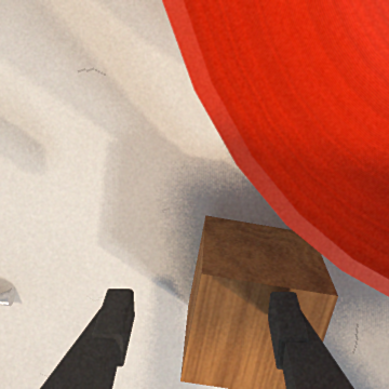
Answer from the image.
How far does the camera sit from the block seen at column 243, row 302? -> 4.3 inches.
Compute the depth of pixel column 206, row 209 in camera coordinates. -> 5.4 inches.
So how far away from us is pixel column 180, row 268 in this picture? -> 5.7 inches.
distance from camera to pixel column 258, row 245? -> 4.9 inches.
Is pixel column 373, row 369 nearer the camera than pixel column 293, row 43, or is it the reverse? -> Pixel column 293, row 43.
Find out if pixel column 335, row 75 is farther than 9 inches from the camera -> No.
Camera-to-pixel column 33, row 349 range? -> 6.3 inches.
How far apart, point to point, are pixel column 373, row 369 and the block seen at column 243, row 302? -> 3.0 inches.
